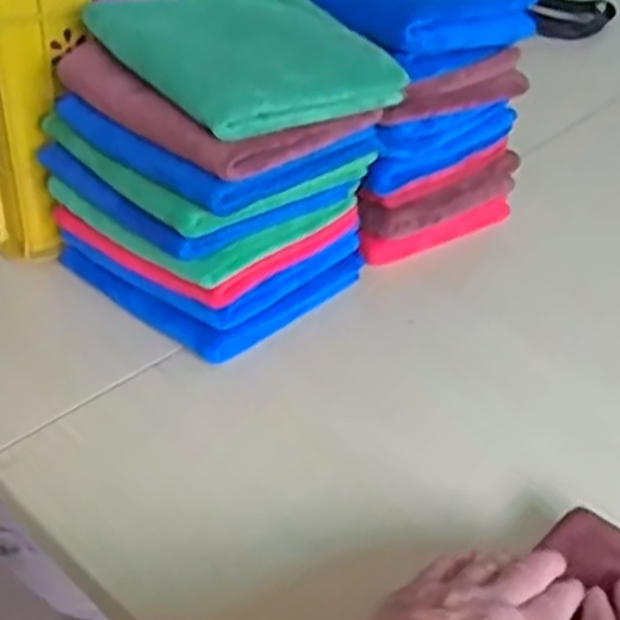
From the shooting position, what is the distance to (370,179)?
2.302 feet

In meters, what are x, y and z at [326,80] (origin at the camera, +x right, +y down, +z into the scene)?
(0.010, -0.150, 0.576)

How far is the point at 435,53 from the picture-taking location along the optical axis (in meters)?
0.657

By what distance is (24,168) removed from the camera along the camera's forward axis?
696 mm

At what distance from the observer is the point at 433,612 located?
1.328ft

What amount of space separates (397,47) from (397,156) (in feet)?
0.319

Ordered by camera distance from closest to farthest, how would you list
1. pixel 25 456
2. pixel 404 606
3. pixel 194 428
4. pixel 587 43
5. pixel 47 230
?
pixel 404 606
pixel 25 456
pixel 194 428
pixel 47 230
pixel 587 43

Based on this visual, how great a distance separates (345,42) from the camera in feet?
2.017

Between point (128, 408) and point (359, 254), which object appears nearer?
point (128, 408)

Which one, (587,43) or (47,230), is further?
(587,43)

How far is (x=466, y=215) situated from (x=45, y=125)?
1.221ft

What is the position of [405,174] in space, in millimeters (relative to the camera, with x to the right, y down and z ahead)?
(78, -110, 723)

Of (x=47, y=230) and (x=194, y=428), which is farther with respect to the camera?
(x=47, y=230)

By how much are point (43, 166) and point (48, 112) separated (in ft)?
0.142

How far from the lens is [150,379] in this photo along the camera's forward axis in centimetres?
63.7

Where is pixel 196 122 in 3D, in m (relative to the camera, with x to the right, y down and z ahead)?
(-0.068, -0.112, 0.528)

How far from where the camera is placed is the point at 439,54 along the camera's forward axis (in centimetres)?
67.0

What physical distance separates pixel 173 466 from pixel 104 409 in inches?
2.81

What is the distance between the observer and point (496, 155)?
810 millimetres

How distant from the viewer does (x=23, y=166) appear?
2.281 feet

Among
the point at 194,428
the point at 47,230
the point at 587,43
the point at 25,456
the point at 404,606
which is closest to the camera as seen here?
the point at 404,606

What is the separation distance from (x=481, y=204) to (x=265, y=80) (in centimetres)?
31.2

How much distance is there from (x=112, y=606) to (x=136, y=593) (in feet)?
0.059
